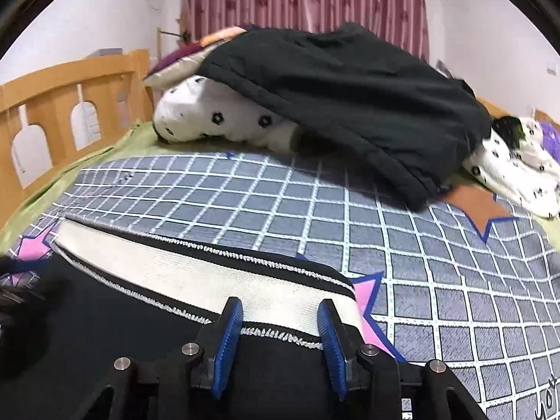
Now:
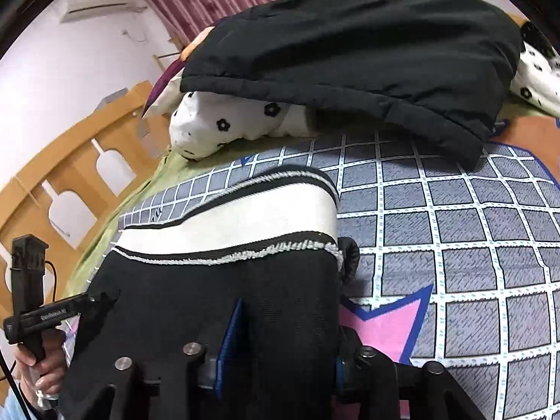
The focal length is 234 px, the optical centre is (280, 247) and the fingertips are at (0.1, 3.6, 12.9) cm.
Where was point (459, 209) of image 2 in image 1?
[403, 231]
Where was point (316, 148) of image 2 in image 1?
[296, 165]
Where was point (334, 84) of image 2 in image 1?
[335, 121]
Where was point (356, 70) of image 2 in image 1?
[356, 117]
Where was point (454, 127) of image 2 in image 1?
[412, 179]
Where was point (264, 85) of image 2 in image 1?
[279, 101]
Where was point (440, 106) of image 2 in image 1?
[407, 162]
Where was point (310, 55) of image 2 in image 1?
[324, 92]
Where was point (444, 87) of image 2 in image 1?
[415, 151]
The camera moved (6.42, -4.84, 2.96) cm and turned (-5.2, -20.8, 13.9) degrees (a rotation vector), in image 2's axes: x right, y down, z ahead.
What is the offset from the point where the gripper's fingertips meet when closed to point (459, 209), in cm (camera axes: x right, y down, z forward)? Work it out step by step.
Same point in image 1: (403, 231)
Lens distortion: too large to triangulate
Depth by eye ~ 14.4 cm
Right of the camera ~ 14.1 cm
Down from the camera ~ -3.0 cm
From the fingertips = (right, down, depth) - fingertips = (14.1, -3.0, 14.4) - (0.1, 3.6, 12.9) = (14.0, -6.6, 1.5) cm
Is that point where the fingertips would close? no
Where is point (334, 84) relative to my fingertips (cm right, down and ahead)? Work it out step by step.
Same point in image 1: (335, 121)
Lens distortion: too large to triangulate
Depth by eye ~ 19.2 cm
Right of the camera ~ 5.5 cm
Down from the camera ~ -16.6 cm
From the fingertips = (right, down, depth) - fingertips = (5.5, -16.6, 19.2) - (0.1, 3.6, 12.9) = (5.4, -20.2, 6.3) cm
Is that point where the fingertips would close? no
